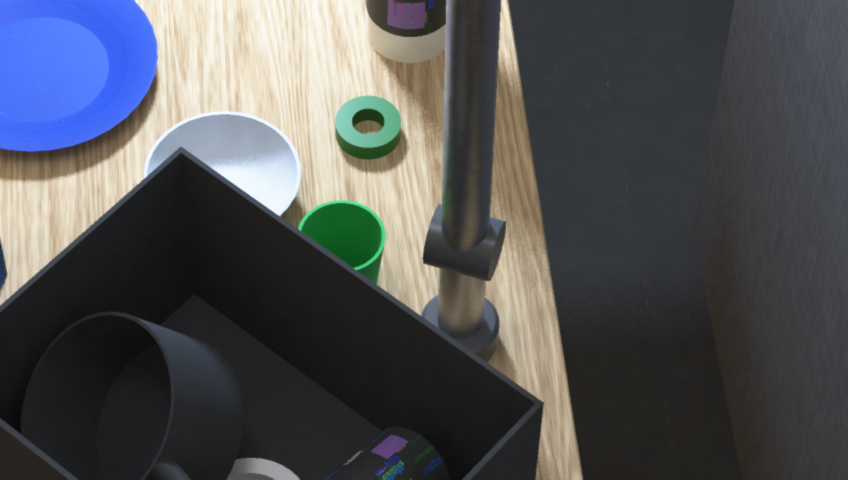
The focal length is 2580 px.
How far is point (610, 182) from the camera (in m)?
3.540
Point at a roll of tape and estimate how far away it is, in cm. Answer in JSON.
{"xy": [368, 142], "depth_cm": 248.6}
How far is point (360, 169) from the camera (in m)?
2.491
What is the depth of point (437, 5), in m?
2.511
